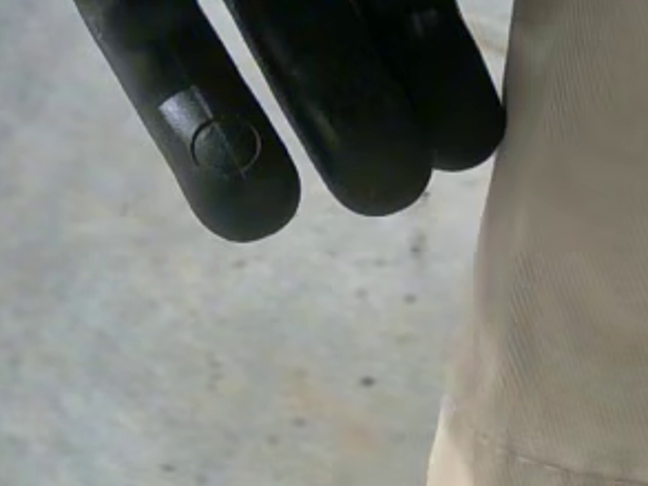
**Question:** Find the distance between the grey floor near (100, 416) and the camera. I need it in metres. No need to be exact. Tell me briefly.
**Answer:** Looks like 0.76 metres.

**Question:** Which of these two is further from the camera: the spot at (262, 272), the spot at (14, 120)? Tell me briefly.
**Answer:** Probably the spot at (14, 120).

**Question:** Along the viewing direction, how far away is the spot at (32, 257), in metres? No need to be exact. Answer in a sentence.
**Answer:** I'd estimate 0.87 metres.

